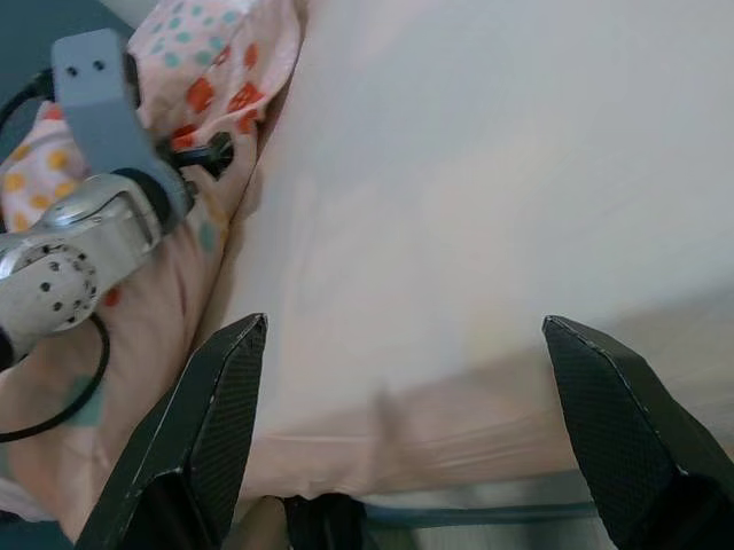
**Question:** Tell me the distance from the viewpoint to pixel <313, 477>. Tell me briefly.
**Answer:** The range from the camera to pixel <313, 477> is 297 mm.

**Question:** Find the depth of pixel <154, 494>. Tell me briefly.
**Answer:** The range from the camera to pixel <154, 494> is 62 mm.

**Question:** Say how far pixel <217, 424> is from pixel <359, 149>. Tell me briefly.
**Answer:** Measured point to point, pixel <217, 424> and pixel <359, 149> are 236 mm apart.

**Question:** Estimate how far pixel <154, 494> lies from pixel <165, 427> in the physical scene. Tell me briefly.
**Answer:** The distance separating pixel <165, 427> and pixel <154, 494> is roughly 10 mm.

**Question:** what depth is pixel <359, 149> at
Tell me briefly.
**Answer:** The estimated depth of pixel <359, 149> from the camera is 287 mm.

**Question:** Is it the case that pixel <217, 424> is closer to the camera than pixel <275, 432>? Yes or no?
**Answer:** yes

